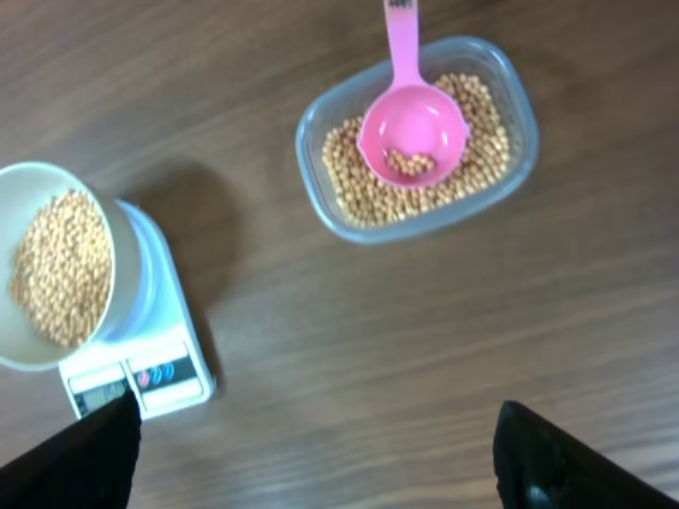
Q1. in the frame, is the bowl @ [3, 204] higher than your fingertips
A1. Yes.

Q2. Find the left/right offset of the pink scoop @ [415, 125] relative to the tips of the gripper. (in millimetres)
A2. Estimate: 73 millimetres right.

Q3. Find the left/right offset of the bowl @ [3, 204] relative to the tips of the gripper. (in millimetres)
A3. Estimate: 277 millimetres left.

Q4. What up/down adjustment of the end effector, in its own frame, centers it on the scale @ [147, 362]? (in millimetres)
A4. Shift 202 millimetres down.

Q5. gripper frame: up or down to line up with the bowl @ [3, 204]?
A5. It's down.

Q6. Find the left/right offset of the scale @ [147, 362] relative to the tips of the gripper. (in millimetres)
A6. Estimate: 162 millimetres left.

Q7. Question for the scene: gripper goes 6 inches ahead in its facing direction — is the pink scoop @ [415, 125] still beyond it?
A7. yes

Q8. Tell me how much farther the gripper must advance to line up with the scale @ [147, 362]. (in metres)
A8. The scale @ [147, 362] is 0.277 metres ahead.

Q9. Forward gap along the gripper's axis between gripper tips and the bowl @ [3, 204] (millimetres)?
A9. Around 306 millimetres to go.

